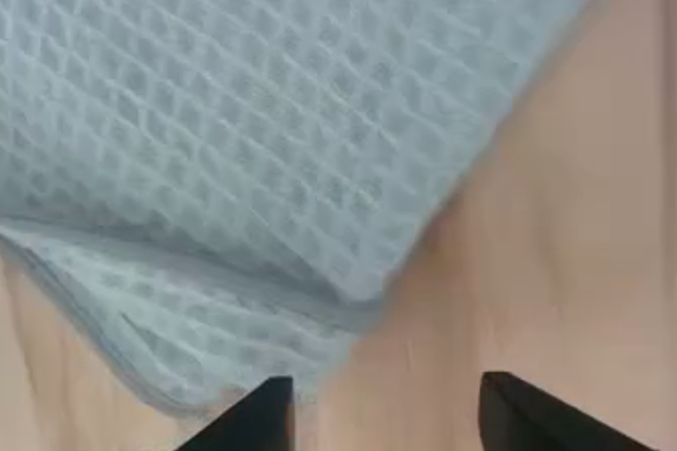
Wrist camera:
Query: How much distance separates the camera from the pale blue-grey waffle-weave microfiber towel seen at (198, 96)? A rough figure will do.
Result: Roughly 0.16 metres
Query: Distance and direction, both horizontal and vertical, from the gripper's aim to the pale blue-grey waffle-weave microfiber towel seen at (198, 96)? A rough figure will do.
Result: Left by 0.04 metres, up by 0.05 metres
